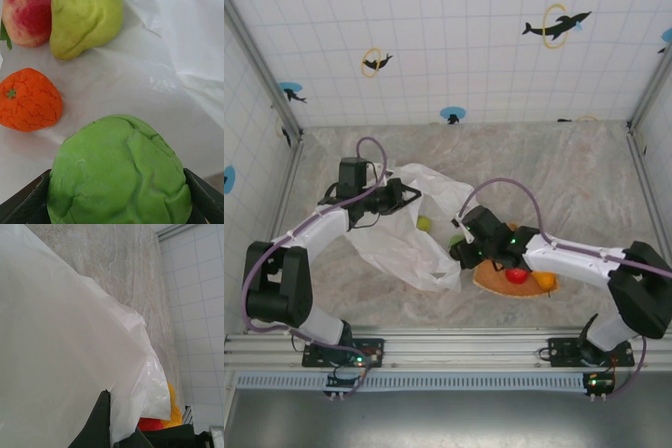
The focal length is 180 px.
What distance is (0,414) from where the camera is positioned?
0.610 feet

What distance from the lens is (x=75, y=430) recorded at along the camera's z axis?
25.7 centimetres

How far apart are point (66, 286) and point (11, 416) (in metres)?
0.187

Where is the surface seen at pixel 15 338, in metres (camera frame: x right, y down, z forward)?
(-0.112, 0.004, 0.209)

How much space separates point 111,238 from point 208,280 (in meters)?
0.456

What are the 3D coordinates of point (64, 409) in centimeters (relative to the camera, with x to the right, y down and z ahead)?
(-6.6, 10.2, 25.1)

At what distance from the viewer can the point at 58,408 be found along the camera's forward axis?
243 millimetres

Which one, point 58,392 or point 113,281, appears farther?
point 113,281

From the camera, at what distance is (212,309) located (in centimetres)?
69.0

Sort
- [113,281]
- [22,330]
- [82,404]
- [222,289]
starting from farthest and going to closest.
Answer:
[222,289], [113,281], [82,404], [22,330]

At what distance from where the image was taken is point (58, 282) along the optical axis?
0.269m

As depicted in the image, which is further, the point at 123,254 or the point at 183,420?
the point at 183,420

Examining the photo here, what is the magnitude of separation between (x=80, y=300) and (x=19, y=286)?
96 mm

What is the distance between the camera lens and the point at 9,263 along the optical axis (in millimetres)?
214

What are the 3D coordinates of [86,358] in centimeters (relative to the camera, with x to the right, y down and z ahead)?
(-4.1, 3.6, 29.5)

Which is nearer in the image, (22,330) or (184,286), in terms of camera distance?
(22,330)

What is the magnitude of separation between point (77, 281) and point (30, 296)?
87 millimetres

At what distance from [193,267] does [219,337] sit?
289 mm

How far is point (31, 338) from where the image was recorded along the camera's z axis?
224 mm

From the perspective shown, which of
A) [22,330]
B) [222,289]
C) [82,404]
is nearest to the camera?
[22,330]

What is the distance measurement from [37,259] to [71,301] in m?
0.074

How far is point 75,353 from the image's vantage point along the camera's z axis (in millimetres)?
280

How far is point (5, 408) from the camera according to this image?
0.626ft
